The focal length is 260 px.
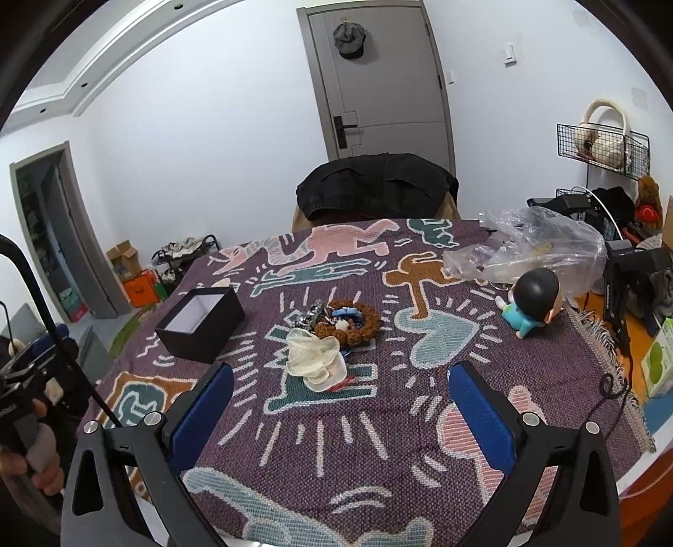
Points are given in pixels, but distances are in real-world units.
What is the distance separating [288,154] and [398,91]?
0.89m

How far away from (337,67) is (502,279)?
5.721 ft

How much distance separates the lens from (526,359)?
0.23m

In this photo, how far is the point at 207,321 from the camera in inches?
13.18

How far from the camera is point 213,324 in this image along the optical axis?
34.5cm

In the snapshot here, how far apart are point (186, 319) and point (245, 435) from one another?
263 millimetres

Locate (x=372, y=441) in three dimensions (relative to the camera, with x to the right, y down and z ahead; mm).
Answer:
(30, 142, 211)

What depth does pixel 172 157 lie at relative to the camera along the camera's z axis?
5.105 feet

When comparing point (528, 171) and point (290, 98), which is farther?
point (290, 98)

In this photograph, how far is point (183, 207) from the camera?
1.79 metres

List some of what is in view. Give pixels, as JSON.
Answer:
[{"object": "clear plastic bag", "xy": [537, 248]}, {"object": "silvery chain", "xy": [306, 318]}, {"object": "brown beaded bracelet", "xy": [361, 321]}]

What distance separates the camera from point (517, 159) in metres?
0.84

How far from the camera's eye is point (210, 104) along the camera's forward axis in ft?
4.46

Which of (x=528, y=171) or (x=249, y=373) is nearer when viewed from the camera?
(x=249, y=373)

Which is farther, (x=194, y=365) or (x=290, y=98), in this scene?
(x=290, y=98)

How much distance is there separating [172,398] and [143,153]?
2295mm

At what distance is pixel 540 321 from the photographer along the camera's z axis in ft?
0.78

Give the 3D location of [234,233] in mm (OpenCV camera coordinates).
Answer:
(-857, -452, 1941)
